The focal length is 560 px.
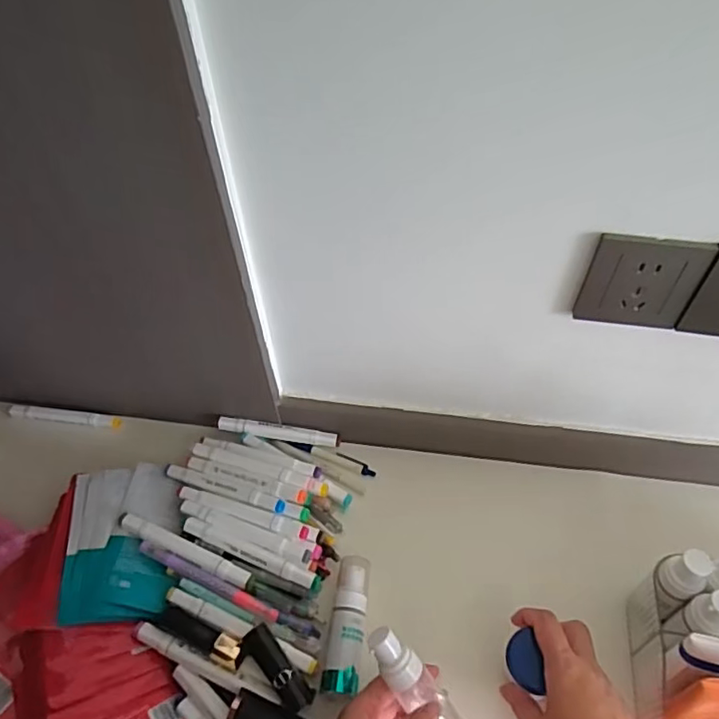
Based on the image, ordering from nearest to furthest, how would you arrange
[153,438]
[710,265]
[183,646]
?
[710,265]
[183,646]
[153,438]

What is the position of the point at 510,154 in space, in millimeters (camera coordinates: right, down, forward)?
(231, -314, 856)

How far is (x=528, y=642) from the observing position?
0.477 metres

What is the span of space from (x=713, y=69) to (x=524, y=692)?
30.97 inches

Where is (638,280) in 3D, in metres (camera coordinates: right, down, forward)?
(0.226, -0.063, 0.451)

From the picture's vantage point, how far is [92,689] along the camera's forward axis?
1.545 feet

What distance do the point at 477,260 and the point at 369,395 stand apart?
0.305m

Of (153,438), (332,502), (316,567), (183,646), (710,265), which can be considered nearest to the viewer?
(710,265)

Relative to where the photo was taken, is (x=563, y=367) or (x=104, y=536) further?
(x=563, y=367)

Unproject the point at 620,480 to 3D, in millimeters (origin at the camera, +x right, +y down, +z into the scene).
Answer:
(278, 129, 595)

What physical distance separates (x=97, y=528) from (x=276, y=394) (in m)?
0.222

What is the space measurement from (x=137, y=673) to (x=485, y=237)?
2.271 feet

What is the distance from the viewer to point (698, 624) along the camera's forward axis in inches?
17.47

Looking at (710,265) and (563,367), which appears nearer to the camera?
(710,265)

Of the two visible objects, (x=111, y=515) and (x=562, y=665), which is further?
(x=111, y=515)

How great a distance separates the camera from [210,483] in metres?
0.598

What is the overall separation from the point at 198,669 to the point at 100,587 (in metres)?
0.116

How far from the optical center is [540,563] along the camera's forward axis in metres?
0.591

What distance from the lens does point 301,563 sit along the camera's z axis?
0.531 metres

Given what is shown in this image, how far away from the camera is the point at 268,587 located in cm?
52.3

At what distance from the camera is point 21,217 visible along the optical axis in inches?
20.22

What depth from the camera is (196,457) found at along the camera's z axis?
24.23 inches

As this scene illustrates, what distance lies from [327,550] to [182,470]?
0.181 meters
